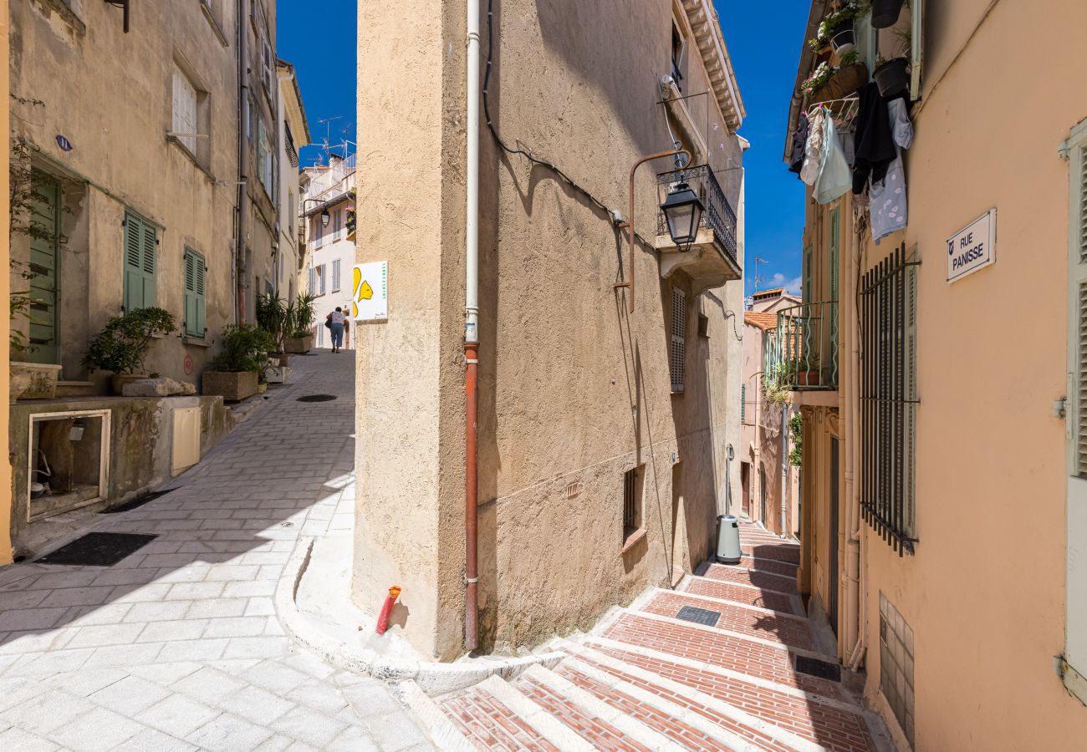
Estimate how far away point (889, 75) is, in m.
4.133
